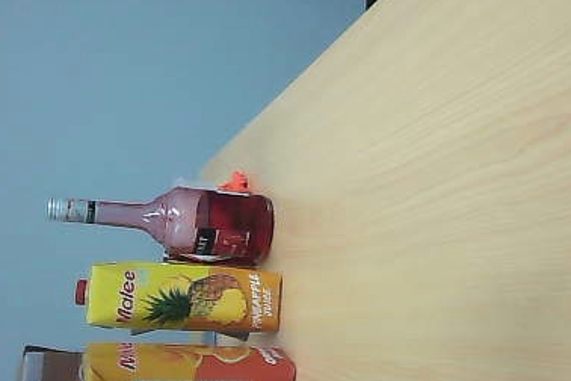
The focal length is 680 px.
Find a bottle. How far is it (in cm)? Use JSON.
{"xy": [207, 226], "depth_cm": 88.5}
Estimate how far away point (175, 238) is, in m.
0.883
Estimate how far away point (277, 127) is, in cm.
94.1
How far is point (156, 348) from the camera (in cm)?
75.8
